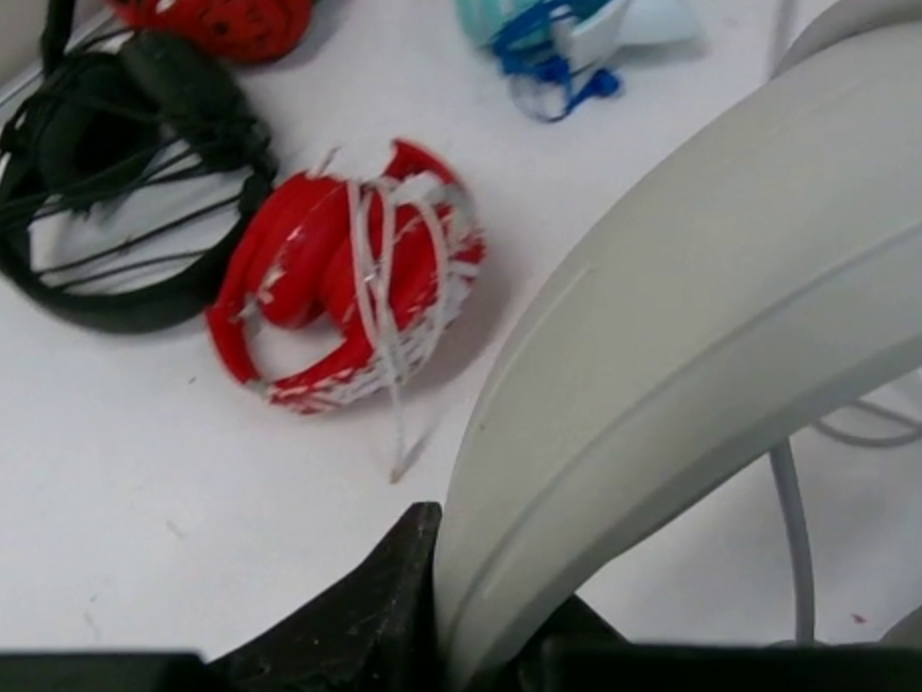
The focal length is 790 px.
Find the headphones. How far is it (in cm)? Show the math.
Pixel: (305, 265)
Edges: (264, 397), (432, 155)
Apparent span = sqrt((432 - 264)^2 + (397 - 155)^2) = 295 px
True span: about 15.2 cm
Depth = focal length * true span / apparent span = 790 * 15.2 / 295 = 40.7 cm
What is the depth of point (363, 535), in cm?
41.5
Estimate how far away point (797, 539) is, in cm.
38.9
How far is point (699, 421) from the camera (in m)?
0.073
